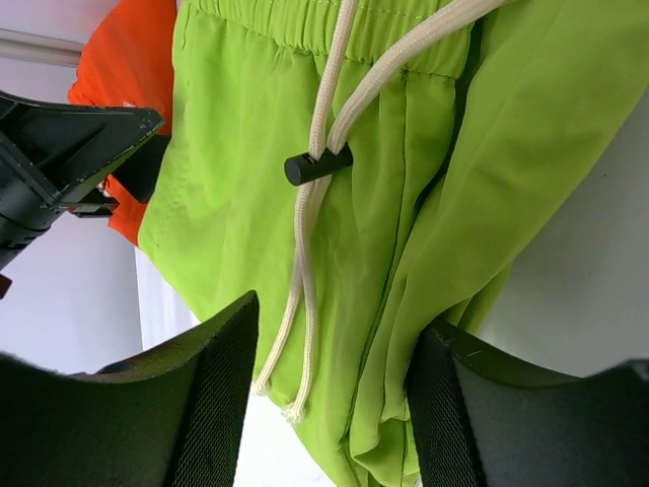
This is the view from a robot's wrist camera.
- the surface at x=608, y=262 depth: 11.4 cm
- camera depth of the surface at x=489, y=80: 10.9 cm
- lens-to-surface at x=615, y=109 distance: 9.6 cm
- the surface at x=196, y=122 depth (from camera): 23.7 cm
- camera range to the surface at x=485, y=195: 10.7 cm
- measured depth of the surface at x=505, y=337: 14.4 cm
